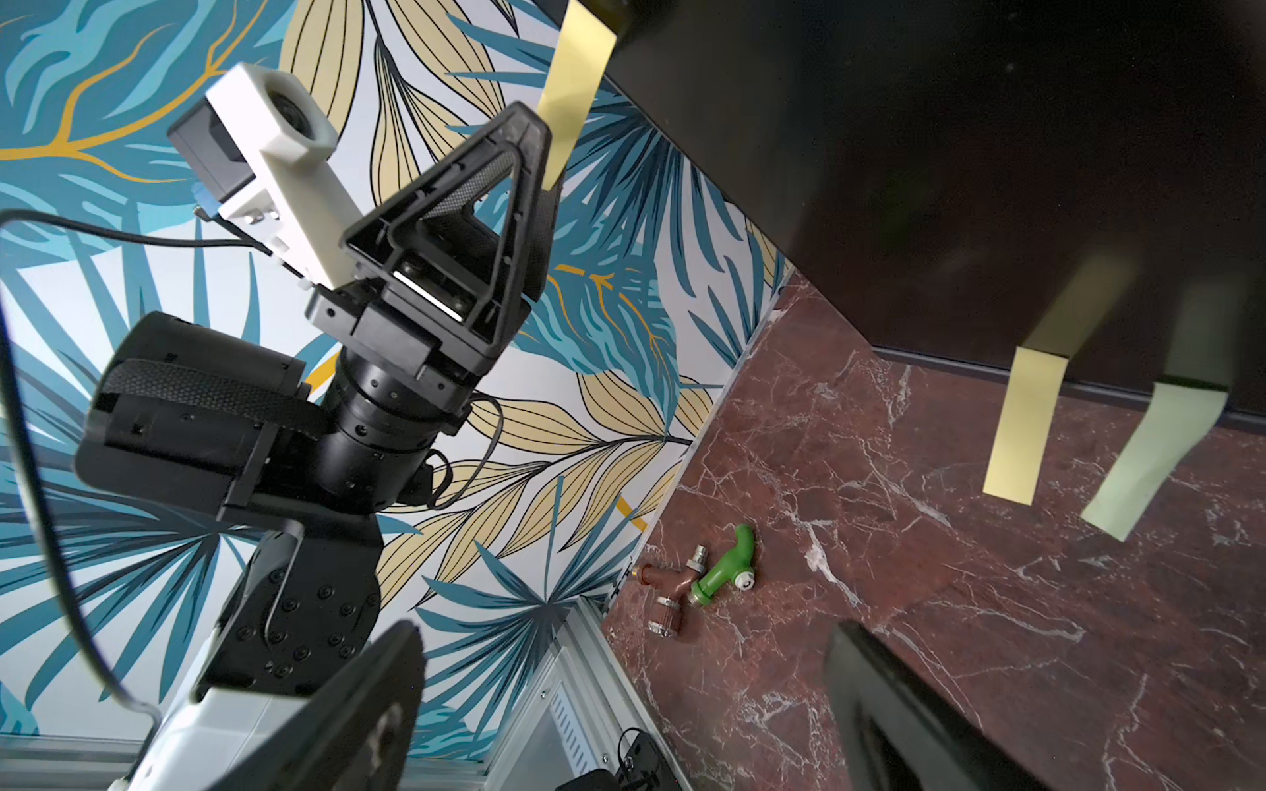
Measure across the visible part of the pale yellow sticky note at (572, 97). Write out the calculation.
Actual size: about 1.9 cm
Endpoints: (544, 89), (592, 104)
Size in pixels = sqrt((592 - 544)^2 + (104 - 89)^2) = 50 px
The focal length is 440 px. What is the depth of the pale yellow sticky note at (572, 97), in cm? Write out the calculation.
Depth = focal length * actual size / size in pixels = 440 * 1.9 / 50 = 16.7 cm
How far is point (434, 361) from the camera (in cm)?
18.1
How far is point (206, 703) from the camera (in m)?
0.191
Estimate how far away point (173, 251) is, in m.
0.383
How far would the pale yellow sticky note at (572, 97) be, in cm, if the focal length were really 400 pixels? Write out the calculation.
Depth = focal length * actual size / size in pixels = 400 * 1.9 / 50 = 15.2 cm
